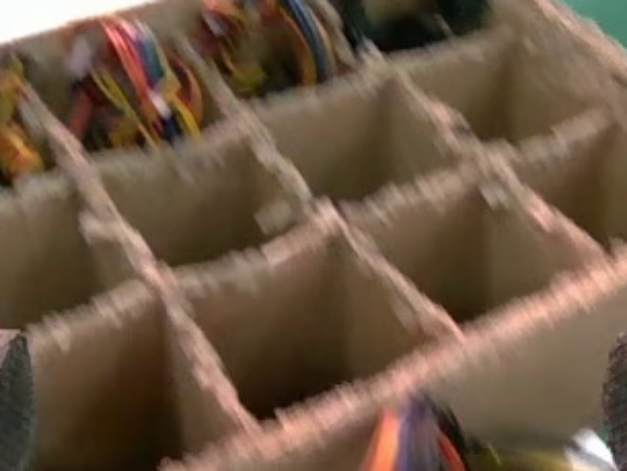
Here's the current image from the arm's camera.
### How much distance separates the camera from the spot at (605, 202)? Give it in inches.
20.7

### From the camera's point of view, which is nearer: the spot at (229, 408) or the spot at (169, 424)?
spot at (229, 408)

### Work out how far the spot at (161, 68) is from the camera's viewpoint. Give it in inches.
16.9

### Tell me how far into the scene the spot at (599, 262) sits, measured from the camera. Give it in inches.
17.0

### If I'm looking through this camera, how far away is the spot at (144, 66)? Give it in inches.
16.8

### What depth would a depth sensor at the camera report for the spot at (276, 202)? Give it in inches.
18.0

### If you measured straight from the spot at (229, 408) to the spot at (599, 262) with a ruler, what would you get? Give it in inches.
7.7

